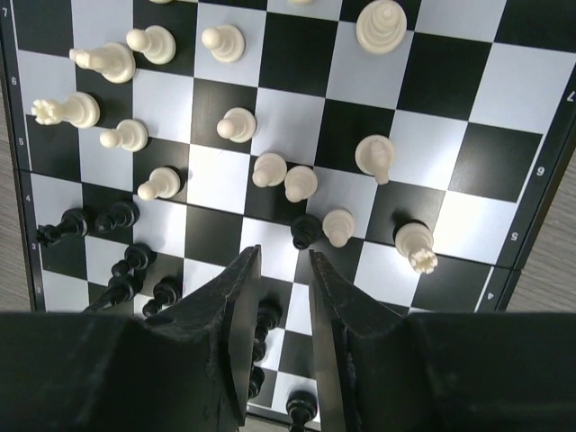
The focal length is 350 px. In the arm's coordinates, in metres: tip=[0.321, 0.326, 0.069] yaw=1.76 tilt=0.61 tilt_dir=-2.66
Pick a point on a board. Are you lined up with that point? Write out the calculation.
Board: at (472, 98)
Going straight down, the gripper lands at: (291, 241)
Error right in the image ≈ 0.075 m
Error up in the image ≈ 0.066 m
Image right, in the arm's axes = (cos(yaw), sin(yaw)) = (cos(1.76), sin(1.76)) = (-0.188, 0.982)
Image up, in the arm's axes = (-sin(yaw), cos(yaw)) = (-0.982, -0.188)
Move = error right * image right + error up * image up = 0.075 * (-0.188, 0.982) + 0.066 * (-0.982, -0.188) = (-0.079, 0.061) m
New position = tip + move = (0.321, 0.326) + (-0.079, 0.061) = (0.242, 0.387) m
Length of the move = sqrt((-0.079)^2 + 0.061^2) = 0.100 m
Lined up (within 0.02 m)? 0.100 >= 0.02, so no
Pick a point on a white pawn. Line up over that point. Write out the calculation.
White pawn: at (381, 26)
Going straight down, the gripper lands at: (291, 241)
Error right in the image ≈ 0.034 m
Error up in the image ≈ 0.092 m
Image right, in the arm's axes = (cos(yaw), sin(yaw)) = (cos(1.76), sin(1.76)) = (-0.188, 0.982)
Image up, in the arm's axes = (-sin(yaw), cos(yaw)) = (-0.982, -0.188)
Move = error right * image right + error up * image up = 0.034 * (-0.188, 0.982) + 0.092 * (-0.982, -0.188) = (-0.097, 0.016) m
New position = tip + move = (0.321, 0.326) + (-0.097, 0.016) = (0.224, 0.342) m
Length of the move = sqrt((-0.097)^2 + 0.016^2) = 0.098 m
Lined up before the move (within 0.02 m)? 0.098 >= 0.02, so no
